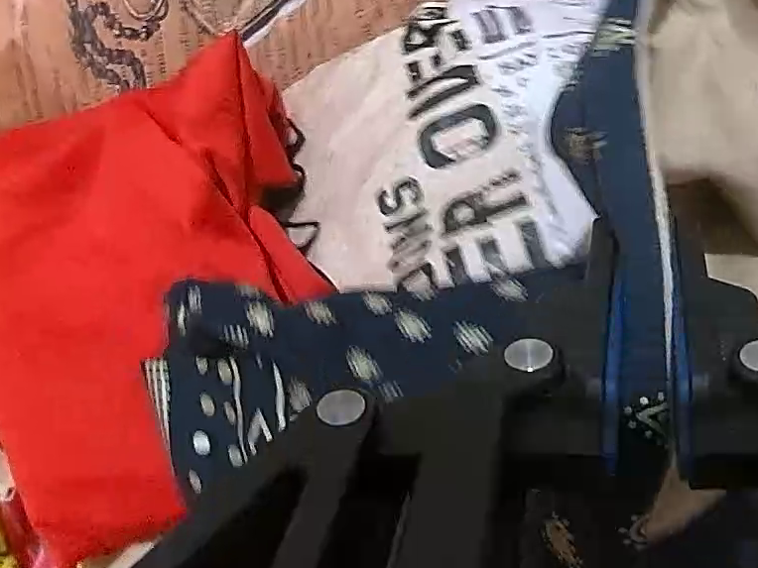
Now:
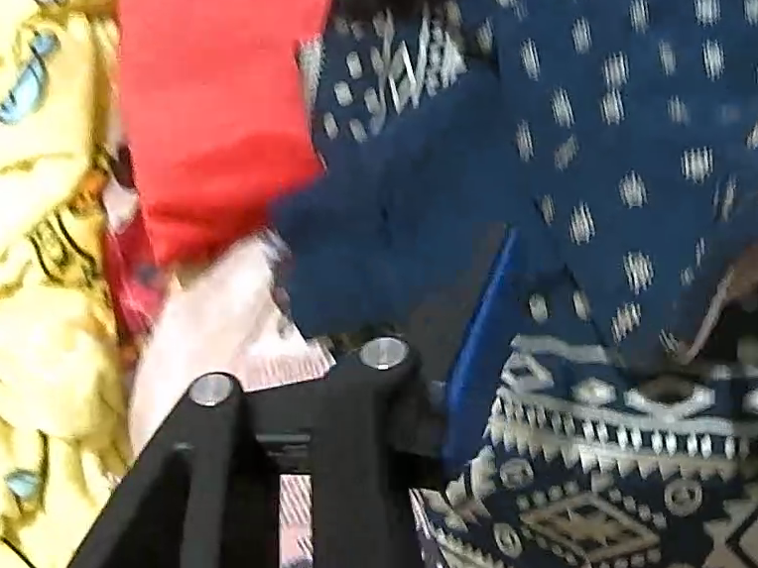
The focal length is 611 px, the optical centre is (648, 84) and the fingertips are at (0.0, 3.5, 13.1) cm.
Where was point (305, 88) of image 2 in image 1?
[157, 415]
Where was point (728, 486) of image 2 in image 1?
out of view
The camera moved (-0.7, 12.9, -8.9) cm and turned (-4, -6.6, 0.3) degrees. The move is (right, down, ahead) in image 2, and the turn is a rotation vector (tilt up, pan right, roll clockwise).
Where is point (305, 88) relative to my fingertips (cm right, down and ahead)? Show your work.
Same point in image 1: (157, 415)
Lens distortion: too large to triangulate
Depth by eye: about 28.7 cm
Right of the camera: about -18.2 cm
Down from the camera: about 0.2 cm
Offset = (right, down, depth) - fingertips = (-18.2, 0.2, 28.7) - (0.0, 3.5, 13.1) = (-18.2, -3.3, 15.6) cm
Between the fingers? no
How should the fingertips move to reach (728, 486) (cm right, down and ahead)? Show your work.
Same point in image 1: out of view, so can't triangulate
Depth by eye: about 15.7 cm
Right of the camera: about 2.5 cm
Down from the camera: about 12.4 cm
Offset = (right, down, depth) - fingertips = (2.5, 12.4, 15.7) - (0.0, 3.5, 13.1) = (2.5, 8.9, 2.6) cm
Between the fingers? no
